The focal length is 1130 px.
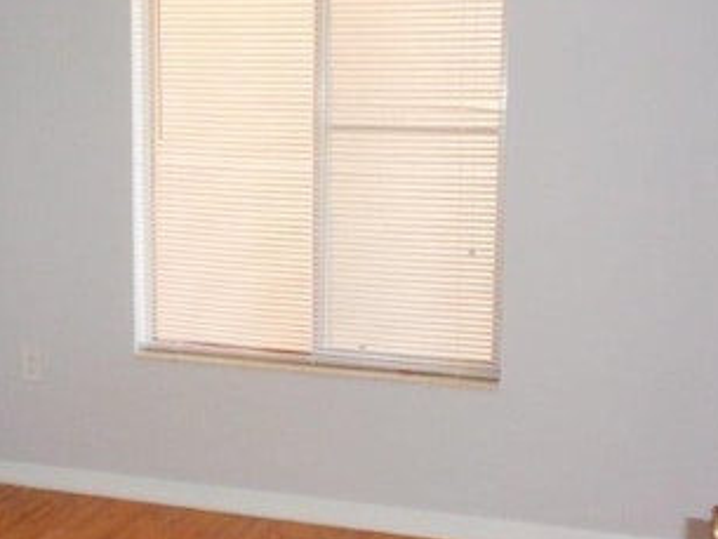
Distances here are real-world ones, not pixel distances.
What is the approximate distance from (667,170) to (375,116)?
0.92m

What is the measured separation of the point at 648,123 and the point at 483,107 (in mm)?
499

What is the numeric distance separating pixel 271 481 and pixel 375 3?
1665mm

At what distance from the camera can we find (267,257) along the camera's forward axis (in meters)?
3.90

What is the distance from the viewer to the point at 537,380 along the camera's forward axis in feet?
12.0

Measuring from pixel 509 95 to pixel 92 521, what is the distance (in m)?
2.00

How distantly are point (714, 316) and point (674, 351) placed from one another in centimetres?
16

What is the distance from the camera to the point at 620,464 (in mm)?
3622

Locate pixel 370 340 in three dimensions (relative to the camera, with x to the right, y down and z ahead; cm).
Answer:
(4, 24, 384)

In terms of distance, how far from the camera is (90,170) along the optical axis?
13.0 ft

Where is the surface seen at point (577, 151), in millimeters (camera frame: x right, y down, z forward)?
(662, -361, 3513)

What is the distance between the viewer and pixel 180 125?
3913mm

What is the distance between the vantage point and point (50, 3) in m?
3.89

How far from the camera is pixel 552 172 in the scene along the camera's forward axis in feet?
11.6

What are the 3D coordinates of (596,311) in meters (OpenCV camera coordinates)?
(0.73, 0.13, 3.57)

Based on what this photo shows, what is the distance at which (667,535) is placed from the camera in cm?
362

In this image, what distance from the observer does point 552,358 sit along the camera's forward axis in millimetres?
3626

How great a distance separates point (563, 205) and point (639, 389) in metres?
0.61
